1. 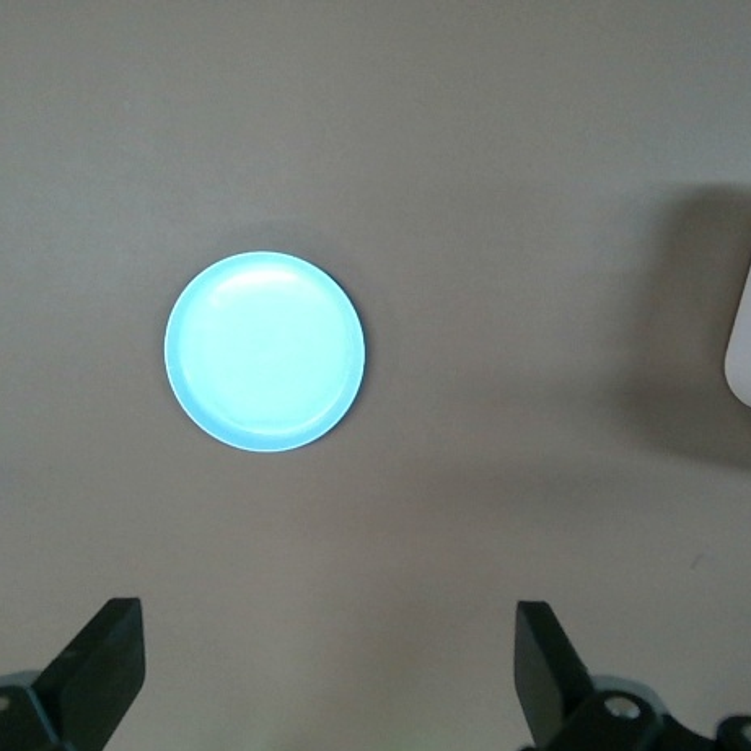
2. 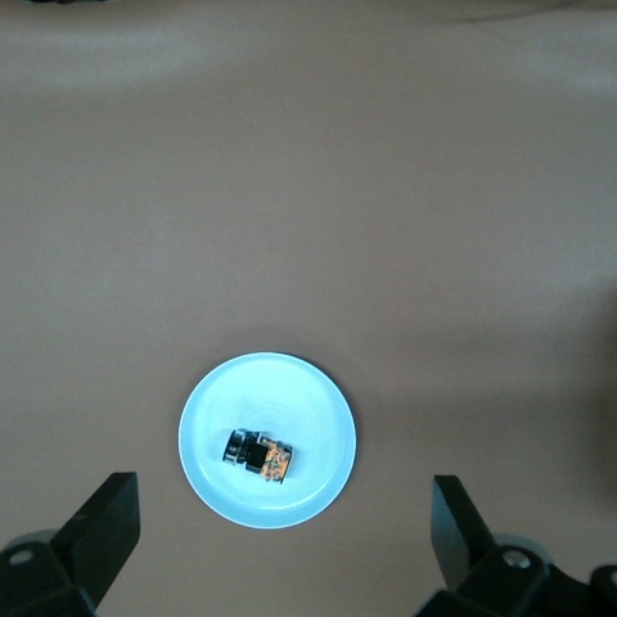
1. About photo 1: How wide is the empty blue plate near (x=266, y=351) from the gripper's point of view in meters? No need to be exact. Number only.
0.19
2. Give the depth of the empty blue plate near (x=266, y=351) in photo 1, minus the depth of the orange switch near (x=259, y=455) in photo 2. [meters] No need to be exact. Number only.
0.09
